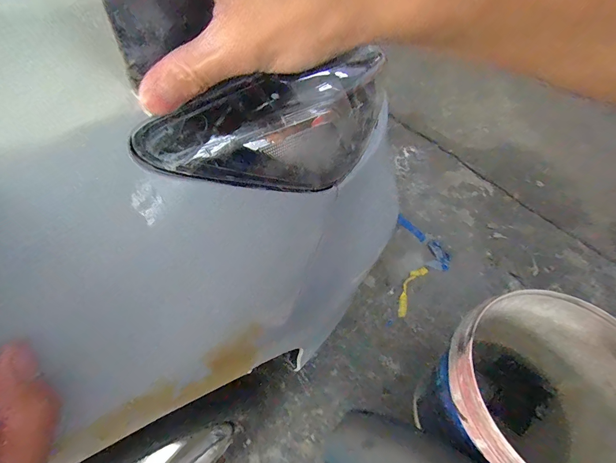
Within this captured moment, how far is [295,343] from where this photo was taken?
32.54 inches

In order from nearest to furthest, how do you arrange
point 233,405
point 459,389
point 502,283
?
point 459,389 < point 233,405 < point 502,283

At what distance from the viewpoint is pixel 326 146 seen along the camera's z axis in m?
0.282

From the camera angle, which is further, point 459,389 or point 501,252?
point 501,252

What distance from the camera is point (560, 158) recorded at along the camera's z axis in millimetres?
1187

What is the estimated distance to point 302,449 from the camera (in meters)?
0.719

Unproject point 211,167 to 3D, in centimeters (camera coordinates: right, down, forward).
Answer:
(-5.5, -3.6, 18.2)

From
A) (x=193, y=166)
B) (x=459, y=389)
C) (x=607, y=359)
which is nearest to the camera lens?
(x=193, y=166)

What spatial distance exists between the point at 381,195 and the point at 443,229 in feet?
0.756

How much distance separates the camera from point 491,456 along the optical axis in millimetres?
446

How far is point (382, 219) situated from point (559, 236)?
58.3 cm

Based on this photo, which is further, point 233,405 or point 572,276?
point 572,276

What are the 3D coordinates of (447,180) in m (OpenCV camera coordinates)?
(0.522, -0.189, 1.205)

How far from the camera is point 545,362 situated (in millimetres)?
667

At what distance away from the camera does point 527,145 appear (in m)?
1.229

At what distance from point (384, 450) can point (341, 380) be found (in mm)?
285

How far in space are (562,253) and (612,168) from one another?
0.389 m

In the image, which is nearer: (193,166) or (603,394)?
(193,166)

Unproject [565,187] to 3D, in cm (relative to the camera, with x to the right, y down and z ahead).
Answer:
(96.3, -16.6, 120.7)

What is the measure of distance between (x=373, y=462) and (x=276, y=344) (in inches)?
13.99

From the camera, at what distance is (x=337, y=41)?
0.143 m

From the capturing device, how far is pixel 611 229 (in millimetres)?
1164

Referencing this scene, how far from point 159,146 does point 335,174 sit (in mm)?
178
